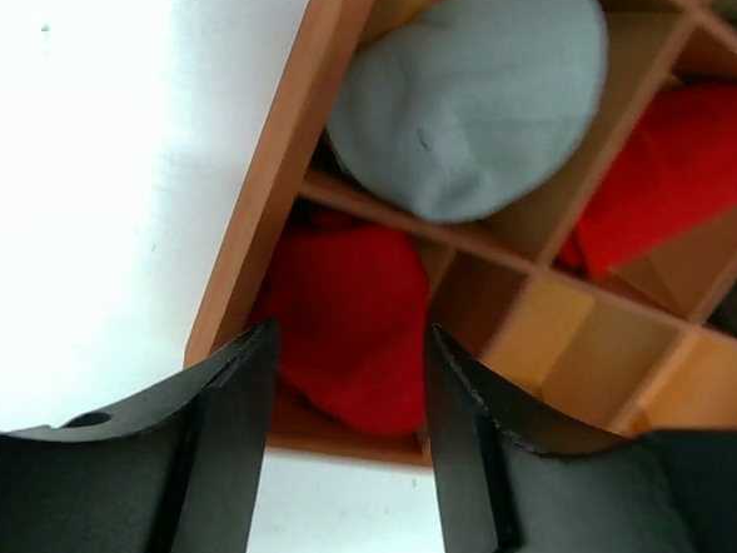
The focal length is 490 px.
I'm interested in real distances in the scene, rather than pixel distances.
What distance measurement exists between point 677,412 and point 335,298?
0.229 metres

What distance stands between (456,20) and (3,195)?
149 mm

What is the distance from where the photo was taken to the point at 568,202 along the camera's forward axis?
0.159 m

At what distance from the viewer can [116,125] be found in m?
0.153

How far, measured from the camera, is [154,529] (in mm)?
67

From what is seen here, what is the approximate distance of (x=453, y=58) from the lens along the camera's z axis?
0.134 metres

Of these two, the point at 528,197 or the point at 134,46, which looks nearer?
the point at 134,46

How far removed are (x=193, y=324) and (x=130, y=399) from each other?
0.348ft

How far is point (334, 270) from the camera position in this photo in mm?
150

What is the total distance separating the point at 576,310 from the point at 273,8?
7.37 inches

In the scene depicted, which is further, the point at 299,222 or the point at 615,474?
the point at 299,222

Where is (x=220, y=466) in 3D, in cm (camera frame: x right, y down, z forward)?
(-2.8, 3.6, 9.2)

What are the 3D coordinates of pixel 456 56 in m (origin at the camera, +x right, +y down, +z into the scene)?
(0.024, -0.060, 0.134)

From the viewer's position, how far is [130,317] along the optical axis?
0.183 meters

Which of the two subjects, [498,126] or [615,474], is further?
[498,126]

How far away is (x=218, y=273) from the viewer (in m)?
0.169

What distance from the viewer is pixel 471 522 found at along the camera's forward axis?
77mm

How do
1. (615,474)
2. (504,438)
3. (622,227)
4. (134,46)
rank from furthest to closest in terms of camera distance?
(622,227) > (134,46) > (504,438) > (615,474)

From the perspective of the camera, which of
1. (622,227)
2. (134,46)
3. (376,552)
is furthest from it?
(376,552)

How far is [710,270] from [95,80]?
0.233 m

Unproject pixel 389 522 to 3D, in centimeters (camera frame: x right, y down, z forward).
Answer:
(1.2, 14.1, 28.1)

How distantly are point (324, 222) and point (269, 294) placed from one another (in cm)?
2.8

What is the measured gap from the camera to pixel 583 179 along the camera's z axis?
0.156 metres
